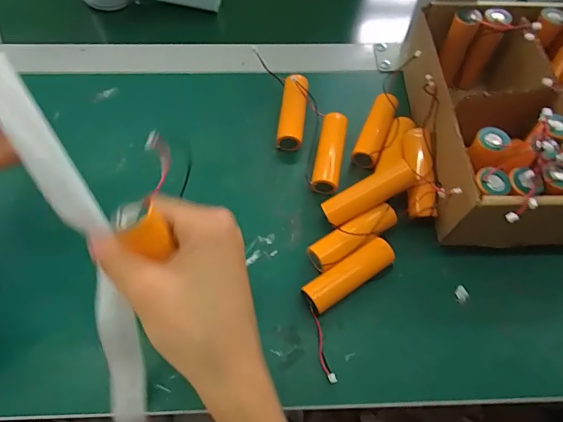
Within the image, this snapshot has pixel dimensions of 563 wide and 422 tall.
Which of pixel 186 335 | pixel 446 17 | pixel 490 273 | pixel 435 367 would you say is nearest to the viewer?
pixel 186 335

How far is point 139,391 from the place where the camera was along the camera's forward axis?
26.2cm

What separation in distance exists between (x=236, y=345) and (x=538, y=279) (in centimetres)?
25.0

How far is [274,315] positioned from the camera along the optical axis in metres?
0.30

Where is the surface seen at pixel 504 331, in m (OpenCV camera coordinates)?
(0.160, 0.086, 0.295)

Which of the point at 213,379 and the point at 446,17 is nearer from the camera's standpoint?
the point at 213,379

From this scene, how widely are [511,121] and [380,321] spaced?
6.83 inches

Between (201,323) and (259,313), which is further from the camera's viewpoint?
(259,313)

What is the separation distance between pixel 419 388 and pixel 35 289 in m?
0.28

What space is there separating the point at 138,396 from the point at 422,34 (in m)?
0.37

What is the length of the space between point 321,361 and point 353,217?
107mm

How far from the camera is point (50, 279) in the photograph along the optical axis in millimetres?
309

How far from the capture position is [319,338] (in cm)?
28.7

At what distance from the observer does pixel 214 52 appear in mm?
419

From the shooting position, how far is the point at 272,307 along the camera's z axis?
29.9 centimetres

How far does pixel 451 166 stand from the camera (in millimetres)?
287

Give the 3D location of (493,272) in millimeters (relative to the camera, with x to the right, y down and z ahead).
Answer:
(162, 47, 314)

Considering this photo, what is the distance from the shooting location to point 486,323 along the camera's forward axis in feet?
0.97

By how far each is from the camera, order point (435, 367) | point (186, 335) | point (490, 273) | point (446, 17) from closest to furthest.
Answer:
point (186, 335) → point (435, 367) → point (490, 273) → point (446, 17)

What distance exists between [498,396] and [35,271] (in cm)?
33.8

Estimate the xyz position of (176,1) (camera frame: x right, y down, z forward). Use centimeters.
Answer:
(-11.2, -22.4, 44.0)

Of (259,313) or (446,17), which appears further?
(446,17)

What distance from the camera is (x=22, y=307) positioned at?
0.978 feet
